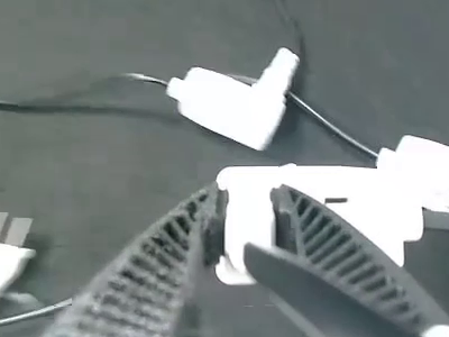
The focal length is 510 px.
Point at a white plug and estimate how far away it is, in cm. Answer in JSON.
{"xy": [240, 111], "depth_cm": 27.0}
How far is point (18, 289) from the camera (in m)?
0.24
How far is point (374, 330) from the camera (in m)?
0.07
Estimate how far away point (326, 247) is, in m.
0.10
